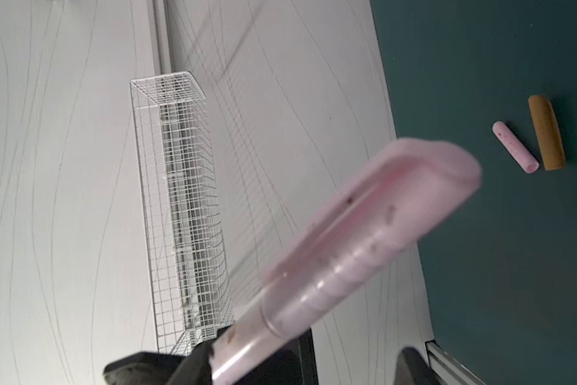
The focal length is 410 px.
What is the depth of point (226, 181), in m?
0.73
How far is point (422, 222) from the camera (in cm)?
7.2
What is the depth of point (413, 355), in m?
0.09
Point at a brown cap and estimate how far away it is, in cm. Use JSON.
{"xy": [547, 131], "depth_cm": 32.8}
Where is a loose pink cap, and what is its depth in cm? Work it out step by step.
Pixel: (515, 146)
Opposite edges: (494, 123), (535, 171)
Size in the image = √((535 - 494)² + (171 - 123)²) = 63 px
Actual size ≈ 5.8 cm
Distance = focal length × actual size / size in the image = 410 × 5.8 / 63 = 37.7 cm
